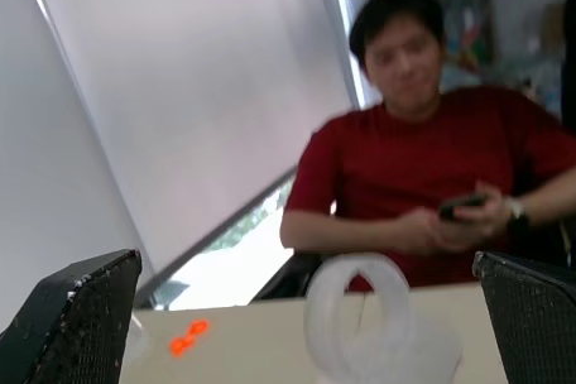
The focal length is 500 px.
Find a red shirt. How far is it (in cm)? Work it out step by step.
Position in the image: (377, 163)
Edge pixels: (296, 180), (560, 125)
Size in pixels = sqrt((560 - 296)^2 + (180 - 125)^2) = 270 px
Real size ≈ 52.8 cm
Distance = focal length * real size / size in pixels = 500 * 52.8 / 270 = 97.8 cm
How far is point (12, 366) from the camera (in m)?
0.06
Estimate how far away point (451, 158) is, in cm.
97.5
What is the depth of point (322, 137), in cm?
109.1
